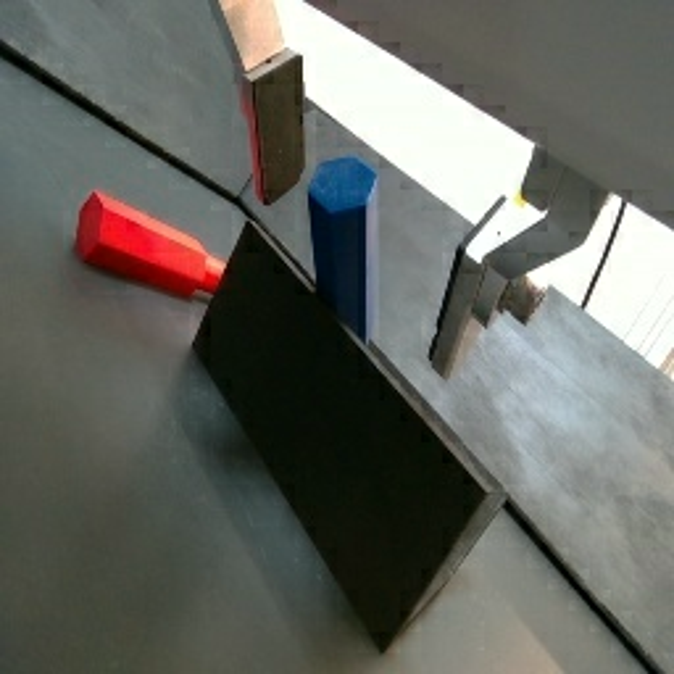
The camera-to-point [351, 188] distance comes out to 12.7 centimeters.
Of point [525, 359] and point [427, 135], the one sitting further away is point [427, 135].
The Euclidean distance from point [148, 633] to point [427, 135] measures 59.7 centimeters.
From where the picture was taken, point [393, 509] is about 12.6 centimeters away.
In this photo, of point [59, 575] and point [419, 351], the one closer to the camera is point [59, 575].
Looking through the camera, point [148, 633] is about 8.2 centimeters away.
